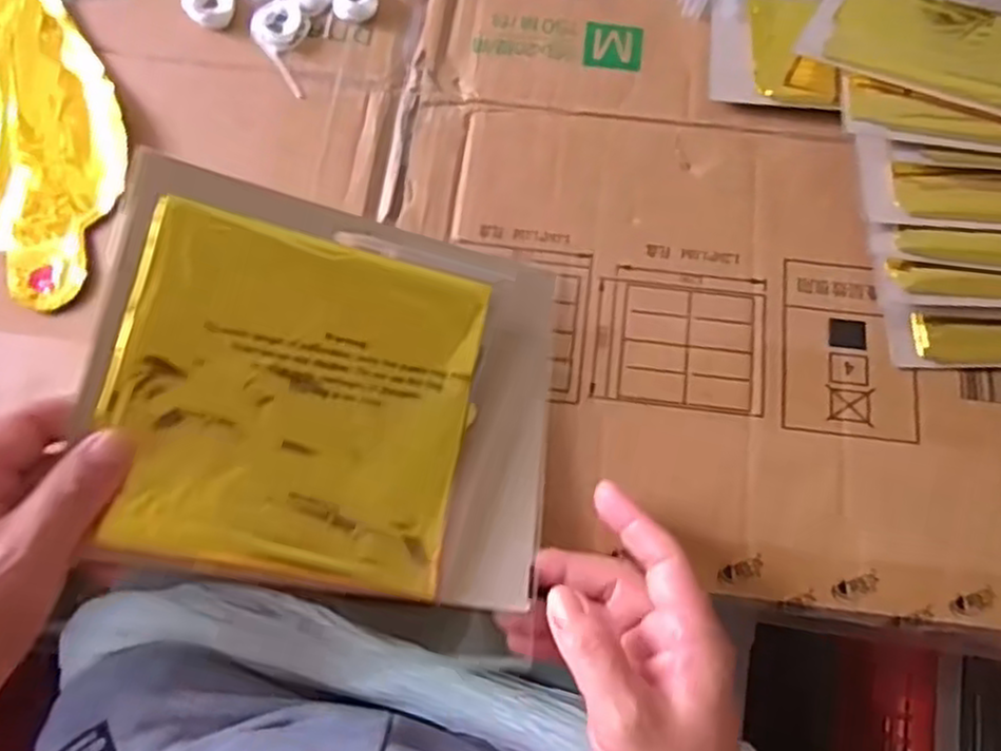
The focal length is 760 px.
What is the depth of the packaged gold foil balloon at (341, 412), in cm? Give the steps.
Endpoints: (83, 373), (547, 442)
Physical size ≈ 20.2 cm
Size in the image = sqrt((547 - 83)^2 + (442 - 373)^2) = 469 px
Distance = focal length * physical size / size in the image = 760 * 20.2 / 469 = 32.7 cm
